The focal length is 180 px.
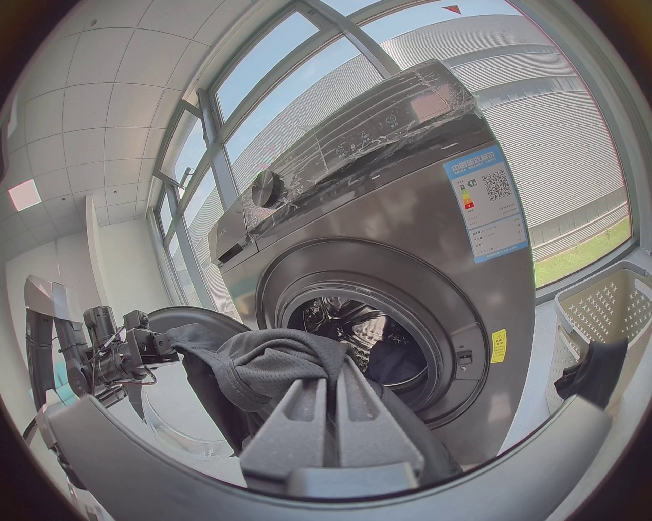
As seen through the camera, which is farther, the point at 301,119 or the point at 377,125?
the point at 301,119

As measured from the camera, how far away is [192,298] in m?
2.457

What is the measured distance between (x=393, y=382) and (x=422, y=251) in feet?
1.157

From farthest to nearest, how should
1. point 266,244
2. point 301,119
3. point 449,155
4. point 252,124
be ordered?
1. point 252,124
2. point 301,119
3. point 266,244
4. point 449,155

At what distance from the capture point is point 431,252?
178 mm

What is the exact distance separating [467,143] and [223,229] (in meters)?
0.445

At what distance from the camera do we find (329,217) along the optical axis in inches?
8.87

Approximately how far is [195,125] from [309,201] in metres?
2.602

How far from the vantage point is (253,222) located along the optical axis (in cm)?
29.1

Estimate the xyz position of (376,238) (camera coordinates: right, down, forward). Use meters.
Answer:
(0.059, -0.025, 0.206)

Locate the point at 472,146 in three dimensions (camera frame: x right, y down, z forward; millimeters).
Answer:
(147, -114, 125)

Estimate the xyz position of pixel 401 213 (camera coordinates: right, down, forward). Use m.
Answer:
(0.083, -0.051, 0.182)

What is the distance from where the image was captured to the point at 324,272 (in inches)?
10.63

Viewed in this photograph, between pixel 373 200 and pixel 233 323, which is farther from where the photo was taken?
pixel 233 323

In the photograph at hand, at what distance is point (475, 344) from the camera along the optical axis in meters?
0.173

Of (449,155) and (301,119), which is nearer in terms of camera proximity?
(449,155)

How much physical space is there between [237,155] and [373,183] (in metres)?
1.694

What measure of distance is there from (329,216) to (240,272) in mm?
256

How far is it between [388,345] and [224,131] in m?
2.025

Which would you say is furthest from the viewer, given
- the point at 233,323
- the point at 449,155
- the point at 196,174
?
the point at 196,174

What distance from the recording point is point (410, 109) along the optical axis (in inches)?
5.40

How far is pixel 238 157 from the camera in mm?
1367

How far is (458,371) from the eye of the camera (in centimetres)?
19.5
